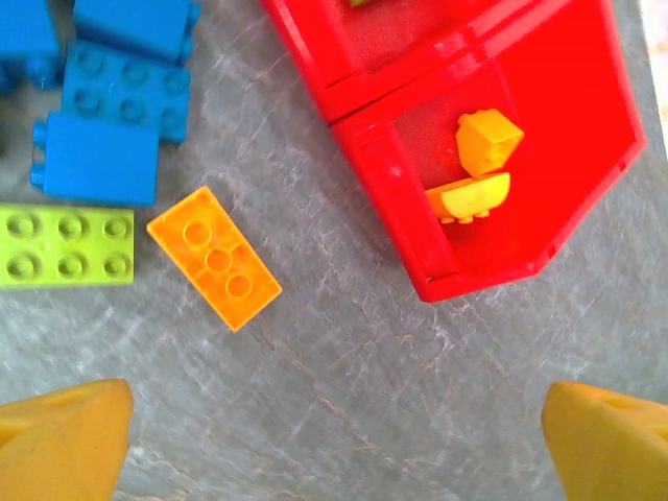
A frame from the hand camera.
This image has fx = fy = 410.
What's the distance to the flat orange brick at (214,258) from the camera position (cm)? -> 19.3
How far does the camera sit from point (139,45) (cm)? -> 16.5
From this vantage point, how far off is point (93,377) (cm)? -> 18.8
